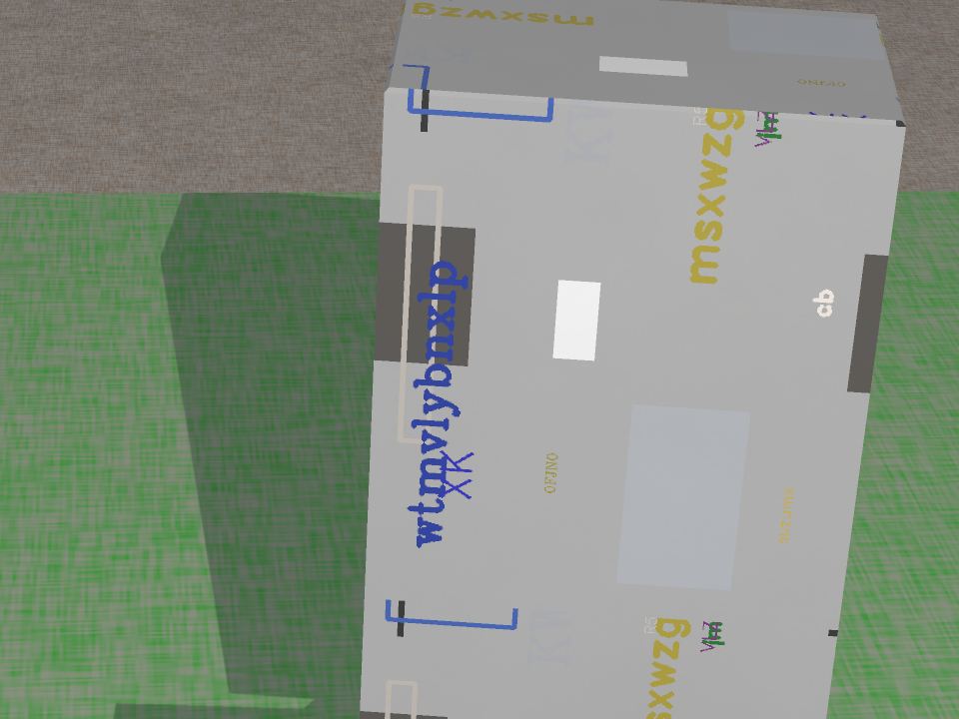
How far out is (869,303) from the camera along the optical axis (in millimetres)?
528

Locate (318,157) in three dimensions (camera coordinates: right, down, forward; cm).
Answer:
(-21.0, -26.3, 348.8)

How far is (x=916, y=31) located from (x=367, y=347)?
3009 mm

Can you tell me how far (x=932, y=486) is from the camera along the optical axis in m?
1.07

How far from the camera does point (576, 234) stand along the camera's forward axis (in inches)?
20.62

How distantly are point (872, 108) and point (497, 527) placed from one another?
11.6cm

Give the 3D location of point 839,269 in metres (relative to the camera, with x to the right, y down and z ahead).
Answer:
(0.070, -0.018, 0.525)

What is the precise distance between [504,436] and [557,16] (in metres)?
0.09

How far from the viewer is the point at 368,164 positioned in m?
3.48

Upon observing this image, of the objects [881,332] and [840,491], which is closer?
[840,491]

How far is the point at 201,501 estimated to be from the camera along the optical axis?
40.71 inches

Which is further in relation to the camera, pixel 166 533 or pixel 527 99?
pixel 166 533

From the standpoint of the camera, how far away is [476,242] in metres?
0.53

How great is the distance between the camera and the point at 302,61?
3794 millimetres

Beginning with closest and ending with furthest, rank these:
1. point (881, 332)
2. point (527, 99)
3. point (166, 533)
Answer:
1. point (527, 99)
2. point (166, 533)
3. point (881, 332)

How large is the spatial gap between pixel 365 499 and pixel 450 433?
1.640 ft

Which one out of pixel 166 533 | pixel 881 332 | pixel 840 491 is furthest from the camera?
pixel 881 332

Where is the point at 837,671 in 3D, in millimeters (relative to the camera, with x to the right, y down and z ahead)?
(127, 111, 952)

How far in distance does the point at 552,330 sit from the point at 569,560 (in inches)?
2.11

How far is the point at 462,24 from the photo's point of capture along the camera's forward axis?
546mm

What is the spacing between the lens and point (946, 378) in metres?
1.16

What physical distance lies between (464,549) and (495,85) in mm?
101

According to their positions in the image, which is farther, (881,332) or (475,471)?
(881,332)
